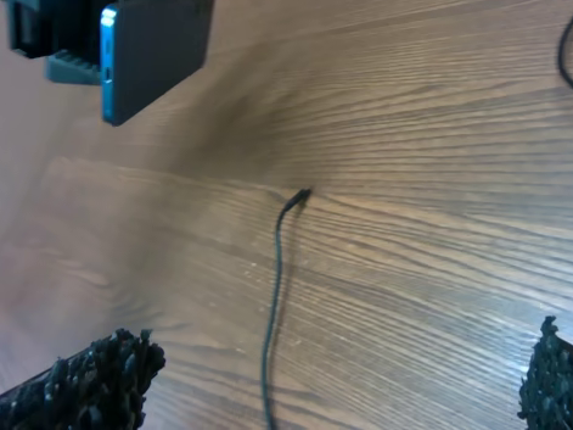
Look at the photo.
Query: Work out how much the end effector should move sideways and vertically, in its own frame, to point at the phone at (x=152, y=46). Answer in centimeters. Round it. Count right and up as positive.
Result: -13, 6
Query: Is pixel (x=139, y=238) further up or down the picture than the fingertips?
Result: up
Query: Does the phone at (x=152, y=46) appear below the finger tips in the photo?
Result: no
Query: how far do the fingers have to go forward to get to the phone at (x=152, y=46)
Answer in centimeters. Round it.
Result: 21
